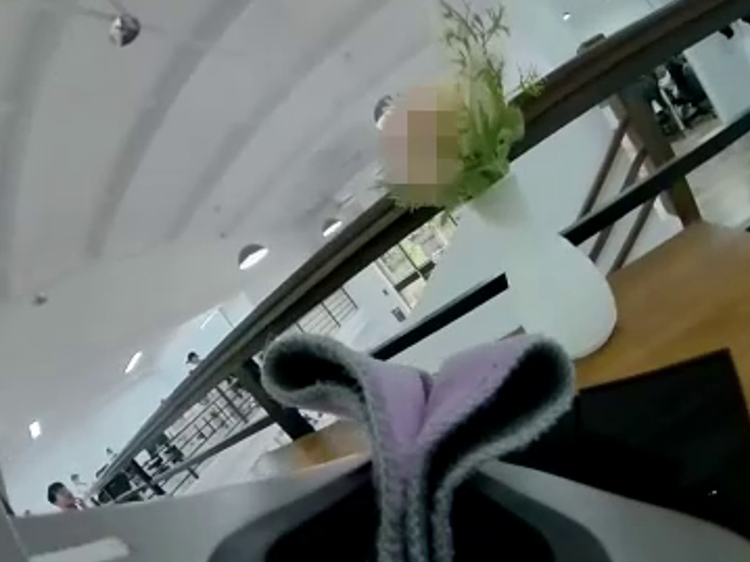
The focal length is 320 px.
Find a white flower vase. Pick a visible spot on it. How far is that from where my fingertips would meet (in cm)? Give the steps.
Where the fingertips would meet: pixel (398, 454), depth ≈ 10.7 cm
White flower vase: pixel (556, 285), depth ≈ 32.3 cm
Forward = object depth - fingertip depth = 32.3 - 10.7 = 21.6 cm
Right of the fingertips ≈ 15.6 cm
Down from the fingertips ≈ -7.5 cm
Total distance = √(forward² + right² + down²) = √(21.6² + 15.6² + (-7.5)²) = 27.7 cm
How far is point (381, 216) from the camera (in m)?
0.566
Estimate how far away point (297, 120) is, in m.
4.518
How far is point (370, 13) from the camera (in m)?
3.334
